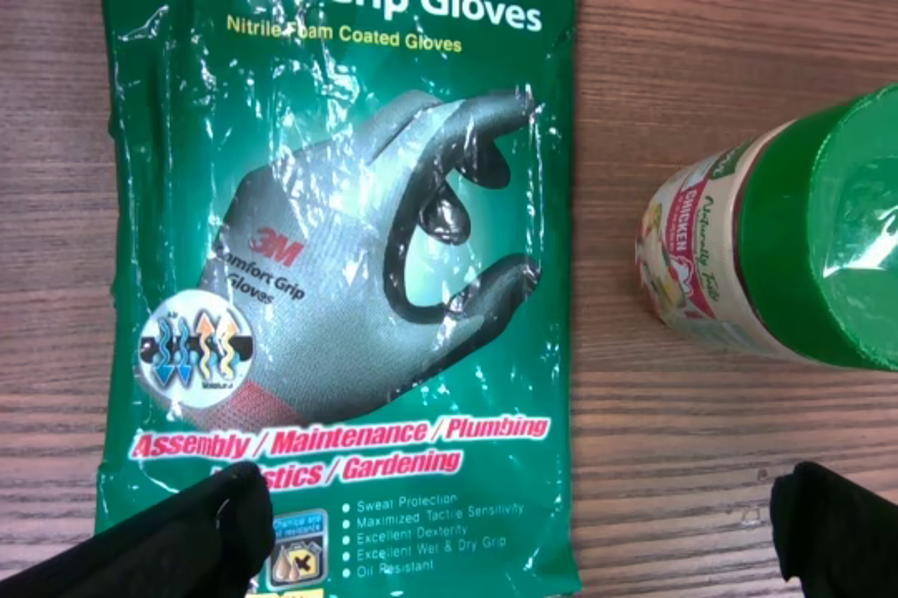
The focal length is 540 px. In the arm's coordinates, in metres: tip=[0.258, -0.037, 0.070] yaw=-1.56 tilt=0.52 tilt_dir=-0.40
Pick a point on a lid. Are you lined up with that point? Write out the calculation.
Lid: at (888, 218)
Where the gripper would land: (475, 413)
Error right in the image: about 0.083 m
Error up in the image: about 0.052 m
Image right, in the arm's axes = (cos(yaw), sin(yaw)) = (cos(-1.56), sin(-1.56)) = (0.011, -1.000)
Image up, in the arm's axes = (-sin(yaw), cos(yaw)) = (1.000, 0.011)
Move = error right * image right + error up * image up = 0.083 * (0.011, -1.000) + 0.052 * (1.000, 0.011) = (0.053, -0.082) m
New position = tip + move = (0.258, -0.037) + (0.053, -0.082) = (0.311, -0.119) m
Distance to move = sqrt(0.053^2 + (-0.082)^2) = 0.098 m
Lined up (within 0.02 m)? 0.098 >= 0.02, so no
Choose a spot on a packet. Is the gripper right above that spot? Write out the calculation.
Packet: at (341, 132)
Where the gripper would land: (475, 413)
Error right in the image: about -0.039 m
Error up in the image: about 0.081 m
Image right, in the arm's axes = (cos(yaw), sin(yaw)) = (cos(-1.56), sin(-1.56)) = (0.011, -1.000)
Image up, in the arm's axes = (-sin(yaw), cos(yaw)) = (1.000, 0.011)
Move = error right * image right + error up * image up = -0.039 * (0.011, -1.000) + 0.081 * (1.000, 0.011) = (0.081, 0.040) m
New position = tip + move = (0.258, -0.037) + (0.081, 0.040) = (0.339, 0.003) m
Distance to move = sqrt(0.081^2 + 0.040^2) = 0.090 m
Lined up (within 0.02 m)? 0.090 >= 0.02, so no
